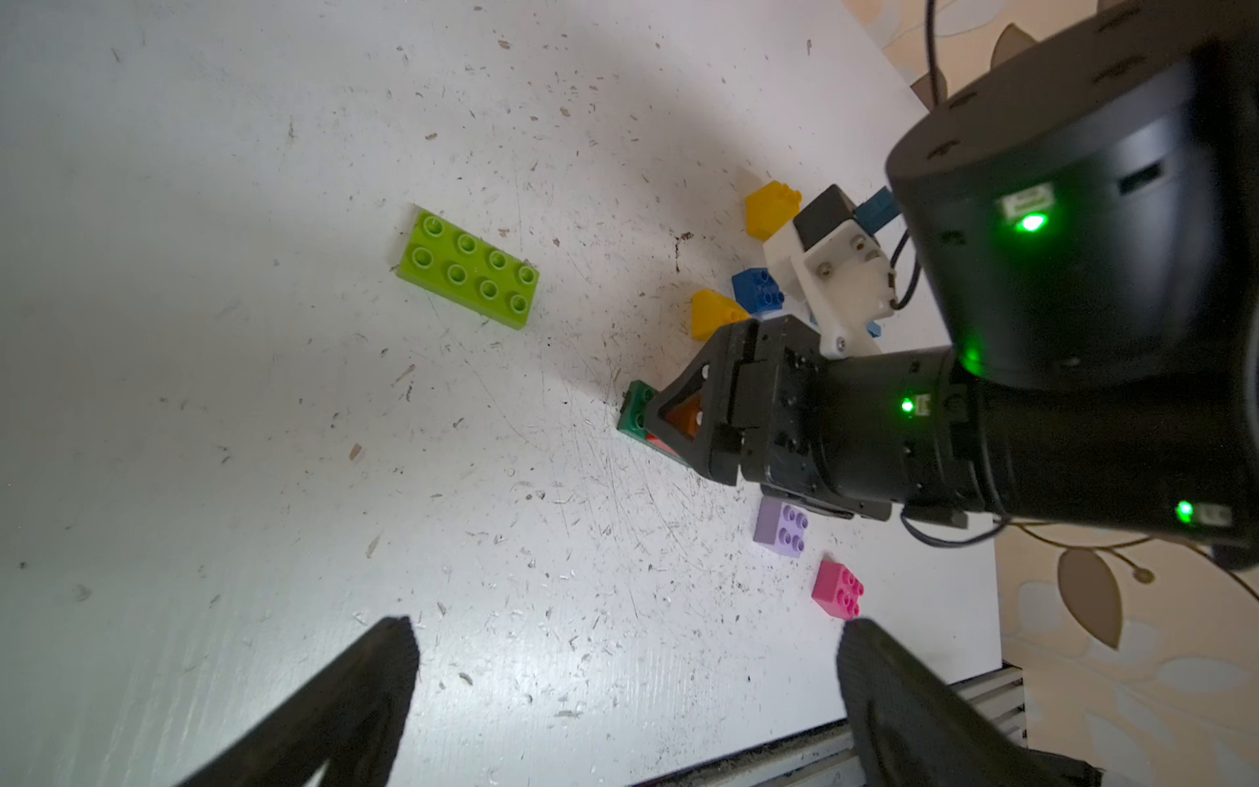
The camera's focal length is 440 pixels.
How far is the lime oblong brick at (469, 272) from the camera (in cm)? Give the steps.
Physical size ≈ 3.3 cm
Opposite edges: (457, 302), (484, 241)
Size in the image = sqrt((484 - 457)^2 + (302 - 241)^2) = 67 px
Depth = focal length * physical size / size in the image = 440 * 3.3 / 67 = 21.7 cm
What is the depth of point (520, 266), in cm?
22.8
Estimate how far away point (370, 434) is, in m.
0.19
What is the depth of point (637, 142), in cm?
30.4
